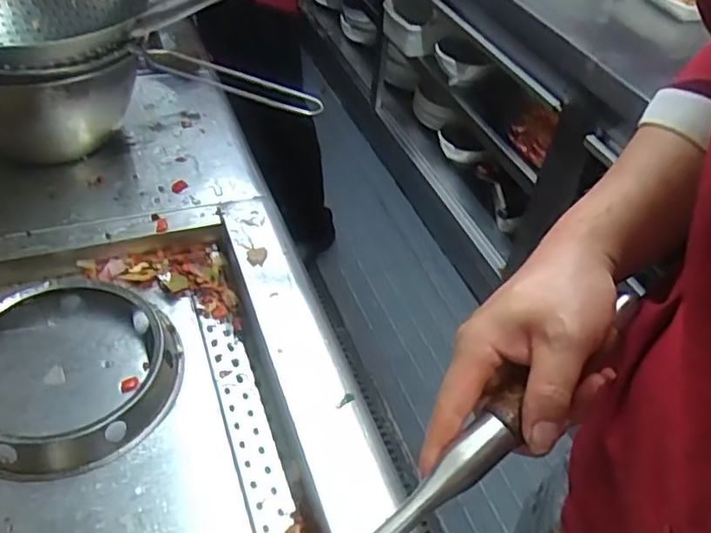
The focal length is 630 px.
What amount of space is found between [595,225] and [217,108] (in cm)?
75.6

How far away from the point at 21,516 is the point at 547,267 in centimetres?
49.8

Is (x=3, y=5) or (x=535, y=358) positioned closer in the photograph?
(x=535, y=358)

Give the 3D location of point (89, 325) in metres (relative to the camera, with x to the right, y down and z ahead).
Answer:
(-0.307, 0.068, 0.707)

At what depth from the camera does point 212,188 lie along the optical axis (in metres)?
0.834

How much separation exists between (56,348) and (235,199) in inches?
11.55

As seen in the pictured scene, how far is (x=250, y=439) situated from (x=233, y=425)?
0.081 feet

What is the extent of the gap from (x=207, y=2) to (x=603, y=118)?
0.837 metres

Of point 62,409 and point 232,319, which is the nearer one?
point 62,409

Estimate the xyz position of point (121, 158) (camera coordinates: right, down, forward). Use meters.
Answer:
(-0.334, -0.155, 0.878)

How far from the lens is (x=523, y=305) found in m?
0.360

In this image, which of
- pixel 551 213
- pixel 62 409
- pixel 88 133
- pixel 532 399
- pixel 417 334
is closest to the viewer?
pixel 532 399

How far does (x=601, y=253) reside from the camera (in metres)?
0.372

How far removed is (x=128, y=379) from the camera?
656 millimetres

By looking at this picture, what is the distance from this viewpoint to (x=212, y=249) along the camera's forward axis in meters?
0.822

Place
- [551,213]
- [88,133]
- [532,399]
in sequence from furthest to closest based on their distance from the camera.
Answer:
[551,213], [88,133], [532,399]

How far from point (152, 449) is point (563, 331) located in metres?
0.430

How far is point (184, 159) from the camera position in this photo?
880 millimetres

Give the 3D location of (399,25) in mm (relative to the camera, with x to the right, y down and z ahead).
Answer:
(132, -728, 1920)

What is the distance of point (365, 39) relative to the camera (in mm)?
2756

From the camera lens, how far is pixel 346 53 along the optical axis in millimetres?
2589

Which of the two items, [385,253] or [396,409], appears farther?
[385,253]

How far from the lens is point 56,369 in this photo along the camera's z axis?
658mm
